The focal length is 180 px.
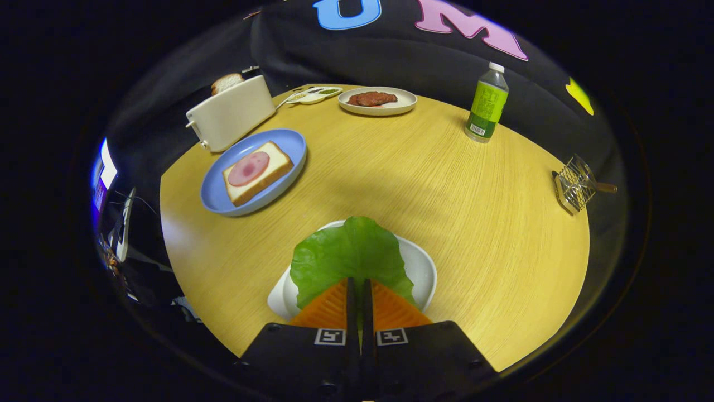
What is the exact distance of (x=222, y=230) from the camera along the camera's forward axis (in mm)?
208

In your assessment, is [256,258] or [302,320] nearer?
[302,320]

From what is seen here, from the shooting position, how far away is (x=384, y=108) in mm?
328

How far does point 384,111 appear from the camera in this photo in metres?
0.34

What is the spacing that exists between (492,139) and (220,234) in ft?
1.83

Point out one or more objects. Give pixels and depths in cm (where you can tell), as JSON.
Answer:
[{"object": "white tray", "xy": [423, 267], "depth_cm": 16.2}, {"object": "blue plate", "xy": [215, 195], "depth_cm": 23.3}, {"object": "lettuce leaf", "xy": [348, 253]}]

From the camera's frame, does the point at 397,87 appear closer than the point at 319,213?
No

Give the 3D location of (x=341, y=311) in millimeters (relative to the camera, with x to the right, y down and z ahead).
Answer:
(-13, 70, 92)

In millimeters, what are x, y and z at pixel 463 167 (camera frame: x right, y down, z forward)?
(162, -75, 253)

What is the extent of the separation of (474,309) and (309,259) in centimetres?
17.4

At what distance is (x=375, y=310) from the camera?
93mm

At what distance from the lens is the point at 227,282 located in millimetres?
161

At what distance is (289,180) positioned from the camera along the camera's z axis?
0.23 meters

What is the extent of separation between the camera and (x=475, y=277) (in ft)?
0.50

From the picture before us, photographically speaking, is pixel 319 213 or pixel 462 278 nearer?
pixel 462 278

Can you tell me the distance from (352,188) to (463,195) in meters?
0.15

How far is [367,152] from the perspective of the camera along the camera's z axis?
0.28 metres

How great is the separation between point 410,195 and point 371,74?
62.7cm
